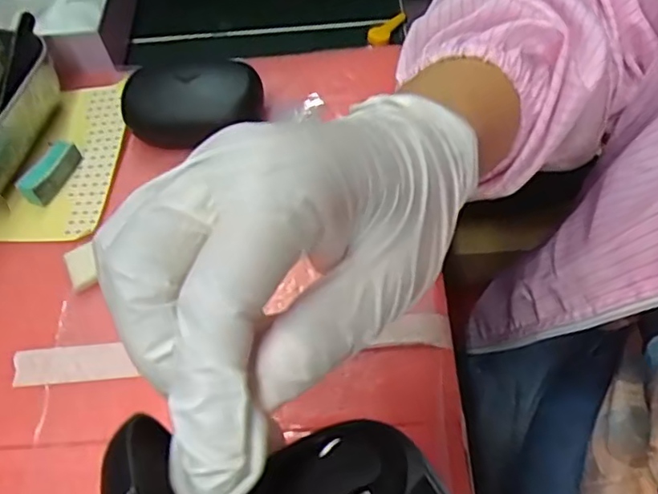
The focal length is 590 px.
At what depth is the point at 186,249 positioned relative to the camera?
0.483 feet

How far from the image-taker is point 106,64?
0.408 m

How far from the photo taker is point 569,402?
348 millimetres

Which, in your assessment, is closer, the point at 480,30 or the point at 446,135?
the point at 446,135

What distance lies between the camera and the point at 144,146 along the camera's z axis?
0.372m

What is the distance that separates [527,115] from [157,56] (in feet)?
1.005

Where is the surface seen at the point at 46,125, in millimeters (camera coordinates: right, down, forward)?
(-185, -80, 391)

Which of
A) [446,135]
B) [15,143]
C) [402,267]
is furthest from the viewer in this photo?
[15,143]

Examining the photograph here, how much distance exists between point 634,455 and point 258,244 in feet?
0.713

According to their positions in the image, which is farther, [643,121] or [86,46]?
[86,46]

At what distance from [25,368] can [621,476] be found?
0.288m

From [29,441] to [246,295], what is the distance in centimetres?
21.1

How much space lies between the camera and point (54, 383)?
298 millimetres

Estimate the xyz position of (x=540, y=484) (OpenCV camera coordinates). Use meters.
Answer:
(0.117, 0.132, 0.329)

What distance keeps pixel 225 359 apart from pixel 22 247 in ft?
0.848

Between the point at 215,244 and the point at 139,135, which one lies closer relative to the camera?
the point at 215,244

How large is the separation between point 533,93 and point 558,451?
0.198 metres

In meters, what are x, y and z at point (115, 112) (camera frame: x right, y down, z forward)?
(-0.138, -0.087, 0.384)

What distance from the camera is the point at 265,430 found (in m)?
0.145

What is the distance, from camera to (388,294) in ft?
0.527

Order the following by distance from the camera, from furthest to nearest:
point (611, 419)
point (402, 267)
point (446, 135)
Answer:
1. point (611, 419)
2. point (446, 135)
3. point (402, 267)

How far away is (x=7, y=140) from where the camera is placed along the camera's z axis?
0.342 meters

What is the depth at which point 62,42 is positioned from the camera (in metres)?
0.391
